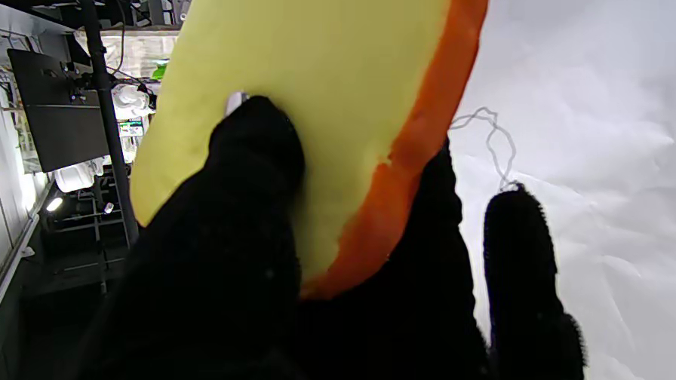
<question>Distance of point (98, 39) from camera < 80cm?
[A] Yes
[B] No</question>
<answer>B</answer>
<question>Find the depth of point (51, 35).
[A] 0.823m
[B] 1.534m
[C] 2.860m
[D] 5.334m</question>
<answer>B</answer>
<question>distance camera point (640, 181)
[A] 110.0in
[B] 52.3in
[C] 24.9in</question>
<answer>C</answer>
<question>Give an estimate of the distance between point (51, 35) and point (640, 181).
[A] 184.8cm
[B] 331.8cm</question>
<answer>A</answer>
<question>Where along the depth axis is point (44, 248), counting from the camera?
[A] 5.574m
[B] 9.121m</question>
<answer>A</answer>
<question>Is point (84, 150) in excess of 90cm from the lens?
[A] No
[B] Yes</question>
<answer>B</answer>
